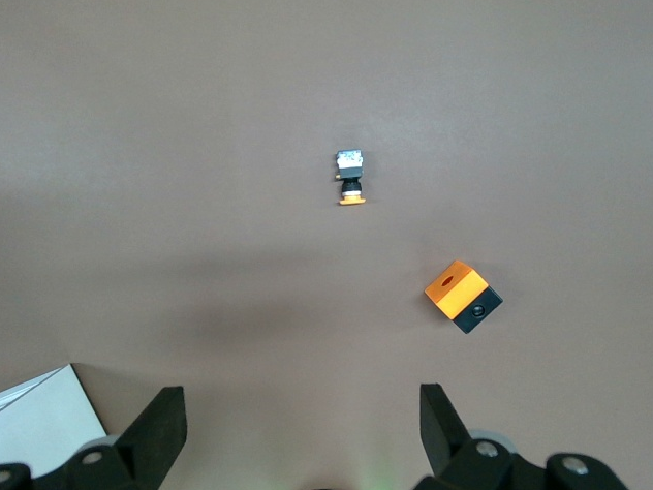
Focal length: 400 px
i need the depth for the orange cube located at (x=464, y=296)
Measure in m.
Maybe 0.552 meters.
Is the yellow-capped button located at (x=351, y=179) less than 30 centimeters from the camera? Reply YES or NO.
NO.
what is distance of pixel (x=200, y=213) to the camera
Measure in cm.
Approximately 61.3 centimeters.
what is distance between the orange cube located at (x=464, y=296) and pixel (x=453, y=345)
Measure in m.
Approximately 0.128 meters.
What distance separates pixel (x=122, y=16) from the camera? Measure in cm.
Estimated at 57.1 centimeters.
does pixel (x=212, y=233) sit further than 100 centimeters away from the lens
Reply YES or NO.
NO.
